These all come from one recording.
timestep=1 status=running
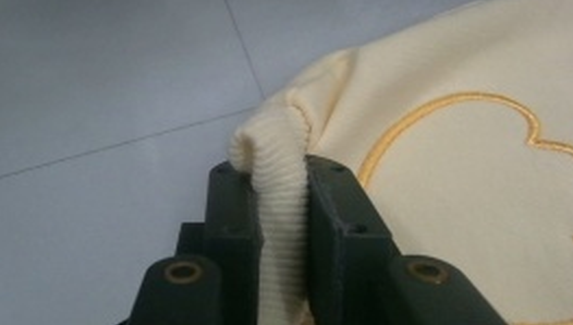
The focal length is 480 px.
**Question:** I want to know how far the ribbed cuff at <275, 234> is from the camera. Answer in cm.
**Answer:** 8.7 cm

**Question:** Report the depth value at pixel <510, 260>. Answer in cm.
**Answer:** 9.4 cm

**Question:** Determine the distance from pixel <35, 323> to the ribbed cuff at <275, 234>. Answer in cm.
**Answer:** 7.2 cm

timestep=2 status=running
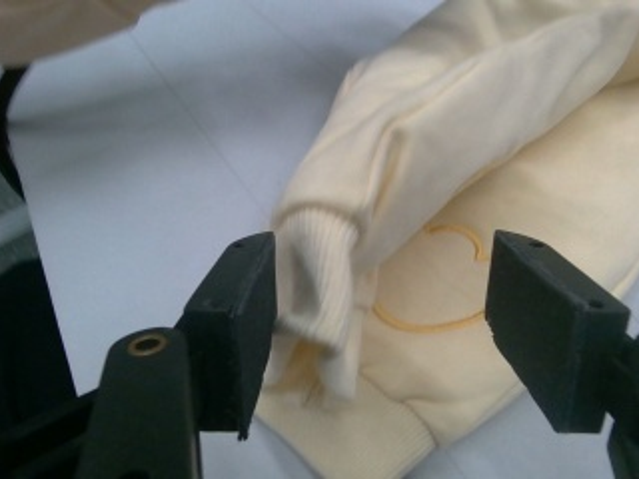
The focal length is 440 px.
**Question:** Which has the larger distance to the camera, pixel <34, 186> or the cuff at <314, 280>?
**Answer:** Pixel <34, 186>

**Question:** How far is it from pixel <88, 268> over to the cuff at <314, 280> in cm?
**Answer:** 15.0 cm

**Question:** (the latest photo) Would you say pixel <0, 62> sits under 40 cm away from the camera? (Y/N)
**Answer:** Y

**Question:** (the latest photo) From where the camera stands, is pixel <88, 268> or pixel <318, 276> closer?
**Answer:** Pixel <318, 276>

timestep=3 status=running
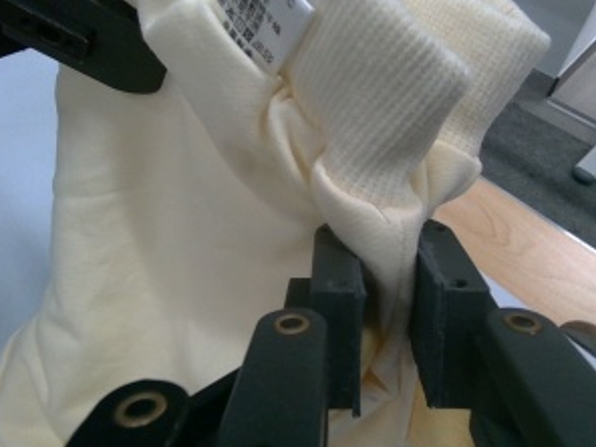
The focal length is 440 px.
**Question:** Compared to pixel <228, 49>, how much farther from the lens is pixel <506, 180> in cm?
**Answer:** 109.0 cm

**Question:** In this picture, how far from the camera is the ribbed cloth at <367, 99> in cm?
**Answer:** 8.0 cm

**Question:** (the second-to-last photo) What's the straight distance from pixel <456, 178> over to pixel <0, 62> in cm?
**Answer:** 25.9 cm

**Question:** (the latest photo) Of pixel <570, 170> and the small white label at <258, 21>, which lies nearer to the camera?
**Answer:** The small white label at <258, 21>

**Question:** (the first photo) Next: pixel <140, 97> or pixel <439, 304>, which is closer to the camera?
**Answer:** Pixel <439, 304>

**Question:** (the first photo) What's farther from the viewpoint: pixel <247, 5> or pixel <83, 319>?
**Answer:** Pixel <247, 5>

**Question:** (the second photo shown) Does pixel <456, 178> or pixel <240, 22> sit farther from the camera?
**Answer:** Pixel <240, 22>

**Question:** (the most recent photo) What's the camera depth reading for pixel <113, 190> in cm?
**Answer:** 17.1 cm

